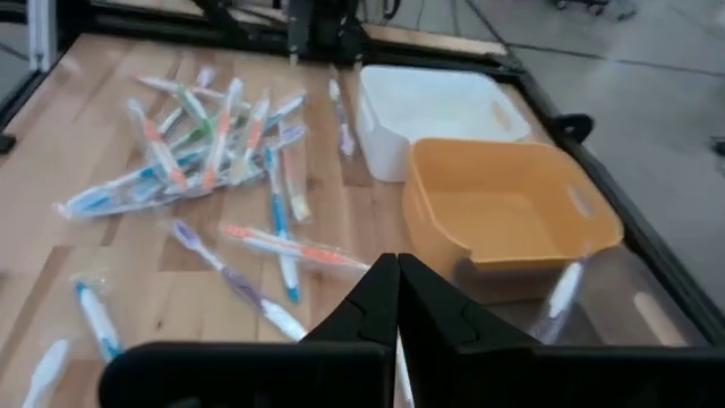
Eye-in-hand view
Give your best guess for how wide the orange bin near (506, 209) is. [millimetres] Roughly is fine. Answer in JSON. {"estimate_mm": 213}
How far away from the viewer does the toothbrush near (51, 366) sit? [millimetres] Roughly is fine. Answer in JSON. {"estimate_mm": 252}
How distant is the toothbrush near (51, 366) from the orange bin near (506, 209)? [millimetres] Roughly is fine. Answer in JSON. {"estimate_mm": 461}
